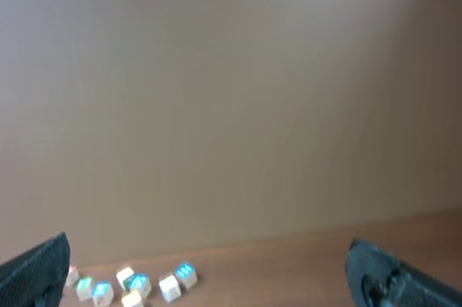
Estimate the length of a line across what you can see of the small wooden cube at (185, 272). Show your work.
Actual size ~ 4.6 cm
Edge pixels: (180, 266), (194, 284)
Size in the image = sqrt((194 - 180)**2 + (284 - 266)**2) = 23 px
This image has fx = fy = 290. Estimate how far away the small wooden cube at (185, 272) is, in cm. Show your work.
Distance = focal length * actual size / size in the image = 290 * 4.6 / 23 = 58.0 cm
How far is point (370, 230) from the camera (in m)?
0.606
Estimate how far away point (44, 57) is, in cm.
56.5
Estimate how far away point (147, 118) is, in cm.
59.7
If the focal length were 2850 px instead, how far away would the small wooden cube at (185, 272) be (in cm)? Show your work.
Distance = focal length * actual size / size in the image = 2850 * 4.6 / 23 = 570.0 cm
